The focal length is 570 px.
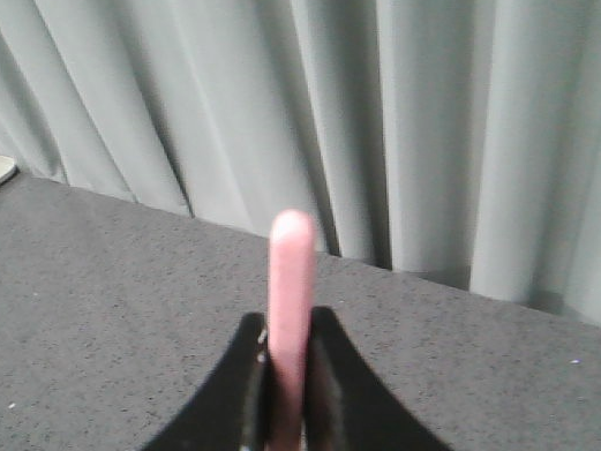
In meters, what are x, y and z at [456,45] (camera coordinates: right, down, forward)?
(0.128, -0.148, 0.465)

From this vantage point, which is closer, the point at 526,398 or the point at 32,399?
the point at 526,398

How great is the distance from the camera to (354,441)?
7.0 cm

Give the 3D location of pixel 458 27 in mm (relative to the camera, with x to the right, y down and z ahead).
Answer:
(127, -159, 455)

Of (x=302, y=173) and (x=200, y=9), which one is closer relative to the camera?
(x=200, y=9)

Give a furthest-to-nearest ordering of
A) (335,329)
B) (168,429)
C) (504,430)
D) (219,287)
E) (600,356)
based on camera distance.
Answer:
(219,287) > (600,356) > (504,430) > (335,329) > (168,429)

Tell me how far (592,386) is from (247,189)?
0.383 meters

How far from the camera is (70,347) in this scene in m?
0.599

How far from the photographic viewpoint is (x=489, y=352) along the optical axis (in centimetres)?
53.0

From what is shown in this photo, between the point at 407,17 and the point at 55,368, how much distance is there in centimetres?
47.3

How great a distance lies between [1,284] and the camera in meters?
0.691

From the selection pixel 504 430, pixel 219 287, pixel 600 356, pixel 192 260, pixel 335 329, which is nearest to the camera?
pixel 335 329

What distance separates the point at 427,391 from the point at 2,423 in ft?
1.285

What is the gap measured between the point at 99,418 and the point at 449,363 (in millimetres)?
323

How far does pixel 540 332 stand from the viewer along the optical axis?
1.768ft

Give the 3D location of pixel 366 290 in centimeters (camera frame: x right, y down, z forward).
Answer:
(6.9, 6.8, 60.6)

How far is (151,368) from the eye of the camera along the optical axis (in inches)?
22.27

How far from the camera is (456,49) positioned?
0.466 meters

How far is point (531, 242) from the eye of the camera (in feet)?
1.759

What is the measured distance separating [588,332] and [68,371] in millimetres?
498

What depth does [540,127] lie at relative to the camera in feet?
1.494

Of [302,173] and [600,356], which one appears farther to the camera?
[302,173]

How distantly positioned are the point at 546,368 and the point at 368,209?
225mm
